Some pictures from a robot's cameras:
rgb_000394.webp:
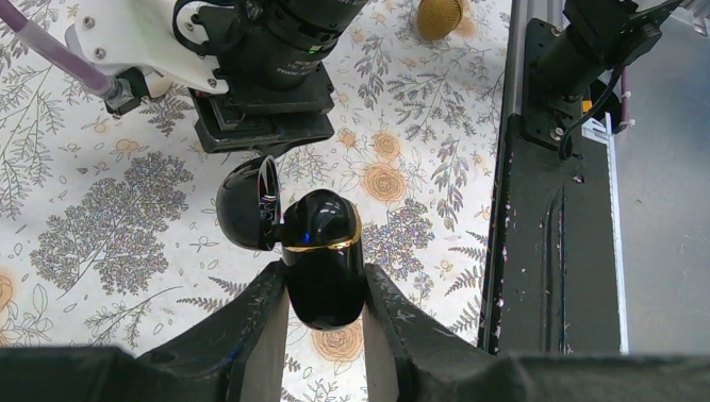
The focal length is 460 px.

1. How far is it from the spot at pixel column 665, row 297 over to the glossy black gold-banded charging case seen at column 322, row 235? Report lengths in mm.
466 mm
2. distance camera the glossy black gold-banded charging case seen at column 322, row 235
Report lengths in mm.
120 mm
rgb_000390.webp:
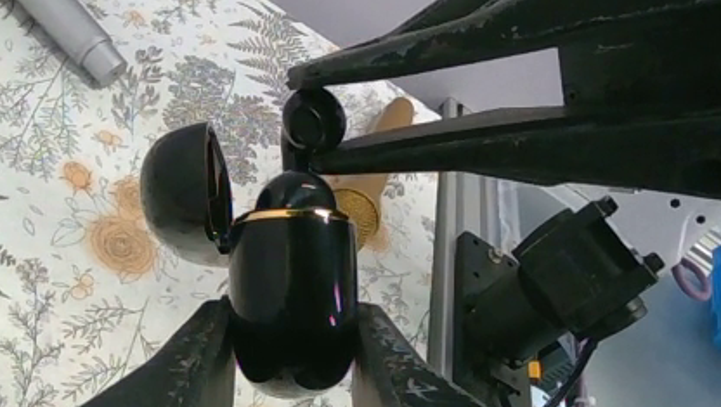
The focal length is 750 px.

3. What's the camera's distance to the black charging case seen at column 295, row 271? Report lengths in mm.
121 mm
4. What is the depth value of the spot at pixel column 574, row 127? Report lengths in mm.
152 mm
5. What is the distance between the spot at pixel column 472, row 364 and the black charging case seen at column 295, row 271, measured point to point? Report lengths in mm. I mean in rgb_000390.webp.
469 mm
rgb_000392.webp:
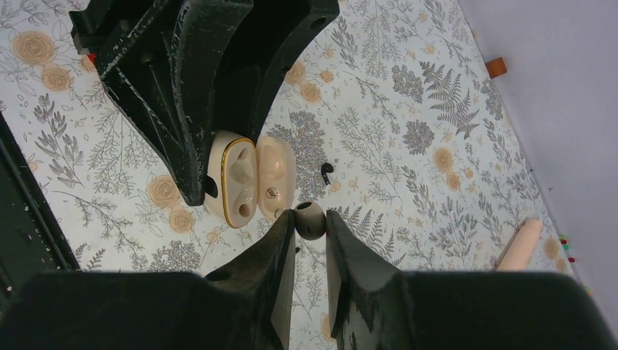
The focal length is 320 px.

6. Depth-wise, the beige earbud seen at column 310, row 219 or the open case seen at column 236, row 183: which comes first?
the beige earbud
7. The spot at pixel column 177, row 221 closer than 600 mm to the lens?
yes
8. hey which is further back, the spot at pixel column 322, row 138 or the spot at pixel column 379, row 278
the spot at pixel column 322, row 138
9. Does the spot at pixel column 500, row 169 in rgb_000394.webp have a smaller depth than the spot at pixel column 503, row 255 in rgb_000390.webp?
yes
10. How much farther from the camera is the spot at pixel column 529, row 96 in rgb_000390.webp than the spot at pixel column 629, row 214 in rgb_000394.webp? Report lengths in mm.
345 mm
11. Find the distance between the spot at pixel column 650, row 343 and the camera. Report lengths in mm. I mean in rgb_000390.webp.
765 mm
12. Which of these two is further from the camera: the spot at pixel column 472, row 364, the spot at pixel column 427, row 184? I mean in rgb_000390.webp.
the spot at pixel column 427, row 184
